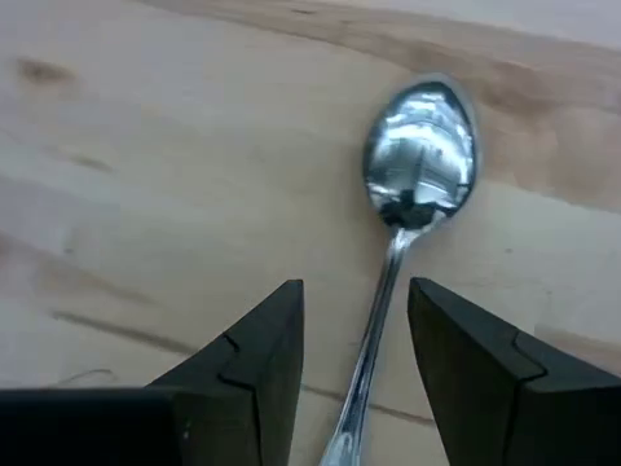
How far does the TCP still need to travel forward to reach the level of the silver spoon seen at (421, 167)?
Something like 1.9 in.
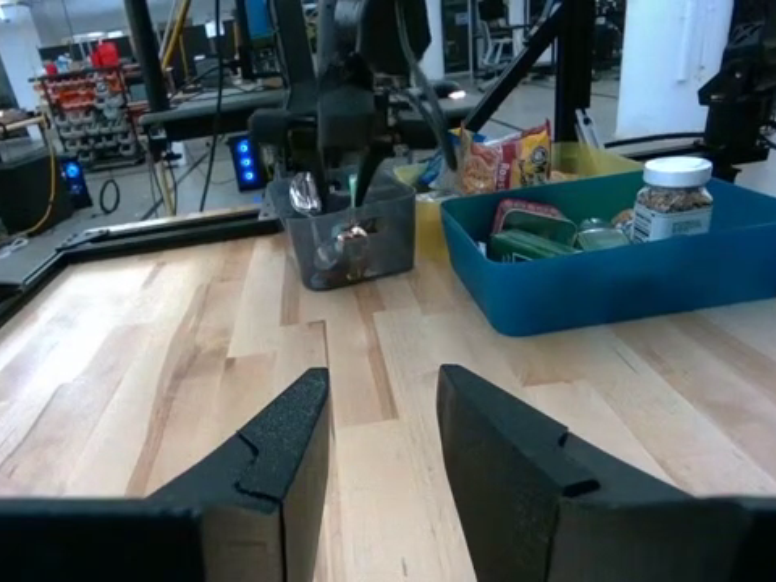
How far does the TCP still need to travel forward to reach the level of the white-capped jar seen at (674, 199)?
Something like 12.0 in.
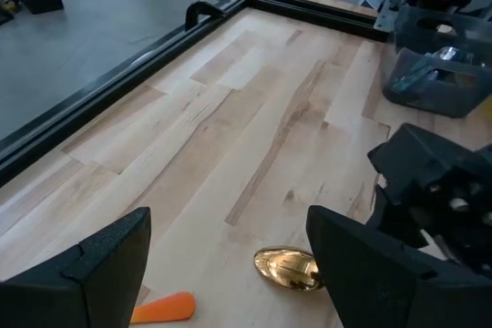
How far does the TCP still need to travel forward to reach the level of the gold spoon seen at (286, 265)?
Something like 5.0 in.
